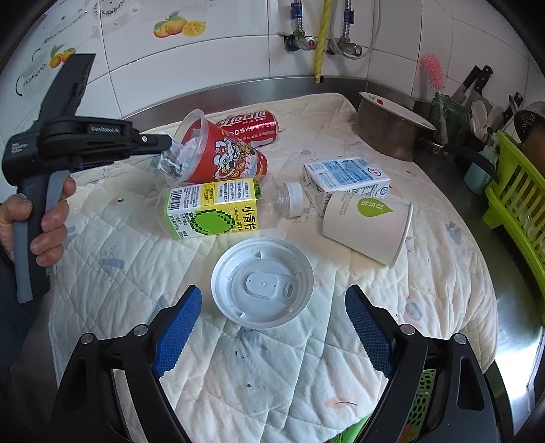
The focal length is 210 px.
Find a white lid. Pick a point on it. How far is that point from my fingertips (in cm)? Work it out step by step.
Where the fingertips would meet: pixel (273, 289), depth ≈ 12.9 cm
White lid: pixel (262, 283), depth ≈ 20.4 cm
Forward = object depth - fingertip depth = 20.4 - 12.9 = 7.5 cm
Right of the fingertips ≈ -1.0 cm
Down from the fingertips ≈ 1.5 cm
Total distance = √(forward² + right² + down²) = √(7.5² + (-1.0)² + 1.5²) = 7.7 cm
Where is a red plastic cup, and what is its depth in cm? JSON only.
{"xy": [225, 153], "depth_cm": 21.8}
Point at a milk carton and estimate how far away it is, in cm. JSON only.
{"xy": [344, 177], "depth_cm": 24.5}
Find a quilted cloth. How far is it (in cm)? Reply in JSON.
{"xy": [341, 341], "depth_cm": 16.6}
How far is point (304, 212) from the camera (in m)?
0.266
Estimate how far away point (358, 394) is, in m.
0.132
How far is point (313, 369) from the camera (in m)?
0.152
